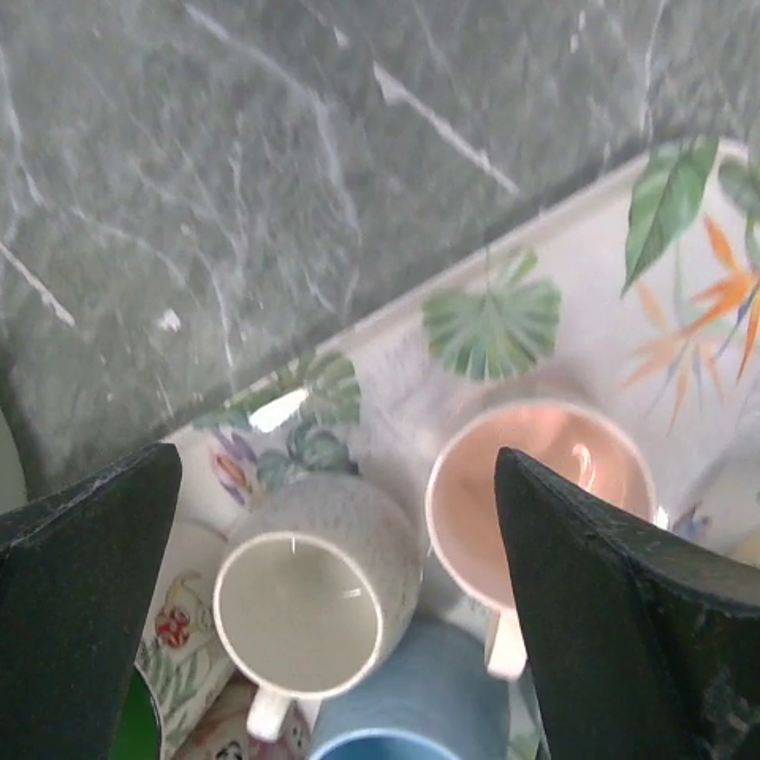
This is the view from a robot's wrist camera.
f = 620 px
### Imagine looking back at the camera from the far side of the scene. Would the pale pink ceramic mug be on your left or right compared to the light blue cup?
left

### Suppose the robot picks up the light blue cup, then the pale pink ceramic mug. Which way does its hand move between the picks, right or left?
right

